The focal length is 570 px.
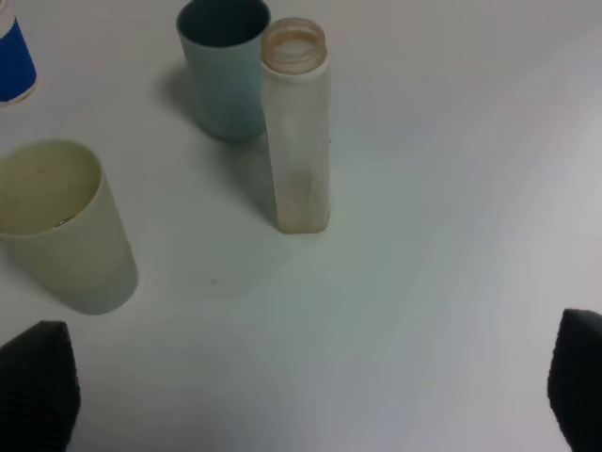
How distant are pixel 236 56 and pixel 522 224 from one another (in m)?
0.237

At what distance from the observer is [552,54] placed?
54.2cm

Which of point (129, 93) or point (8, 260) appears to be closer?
point (8, 260)

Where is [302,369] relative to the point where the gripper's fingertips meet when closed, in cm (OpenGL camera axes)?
(-0.3, -5.6, -22.6)

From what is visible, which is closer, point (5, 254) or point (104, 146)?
point (5, 254)

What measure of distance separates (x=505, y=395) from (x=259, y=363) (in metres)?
0.146

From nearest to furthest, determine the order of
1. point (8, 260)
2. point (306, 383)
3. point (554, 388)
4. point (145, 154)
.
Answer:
point (554, 388)
point (306, 383)
point (8, 260)
point (145, 154)

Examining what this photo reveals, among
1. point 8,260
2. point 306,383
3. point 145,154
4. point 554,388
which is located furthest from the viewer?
point 145,154

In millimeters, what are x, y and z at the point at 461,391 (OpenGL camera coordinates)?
(93, -96, -338)

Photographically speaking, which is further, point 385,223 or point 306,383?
point 385,223

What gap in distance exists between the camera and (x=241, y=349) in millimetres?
354

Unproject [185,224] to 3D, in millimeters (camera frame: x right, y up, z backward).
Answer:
(-85, 2, -416)

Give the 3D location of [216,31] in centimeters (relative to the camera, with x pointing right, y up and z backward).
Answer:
(-6.7, 15.3, -45.1)

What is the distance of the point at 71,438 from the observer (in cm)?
32.1

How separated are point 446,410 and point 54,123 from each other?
1.238 ft

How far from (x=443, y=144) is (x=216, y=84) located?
187 millimetres

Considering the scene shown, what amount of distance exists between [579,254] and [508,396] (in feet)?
0.409

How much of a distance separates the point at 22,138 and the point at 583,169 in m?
0.447

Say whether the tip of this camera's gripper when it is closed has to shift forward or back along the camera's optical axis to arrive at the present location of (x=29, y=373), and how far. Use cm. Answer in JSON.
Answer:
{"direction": "back", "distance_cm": 2.2}

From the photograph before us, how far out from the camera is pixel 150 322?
0.366m

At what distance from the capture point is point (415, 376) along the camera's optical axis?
0.344 meters

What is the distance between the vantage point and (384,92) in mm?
507

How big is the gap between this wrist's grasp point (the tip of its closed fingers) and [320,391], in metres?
0.227

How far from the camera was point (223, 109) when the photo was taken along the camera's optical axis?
1.456 ft

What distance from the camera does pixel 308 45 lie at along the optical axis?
1.026 ft

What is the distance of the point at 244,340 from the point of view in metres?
0.358

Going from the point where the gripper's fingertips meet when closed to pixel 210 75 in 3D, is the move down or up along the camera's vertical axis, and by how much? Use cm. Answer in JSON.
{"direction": "up", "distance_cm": 13.9}
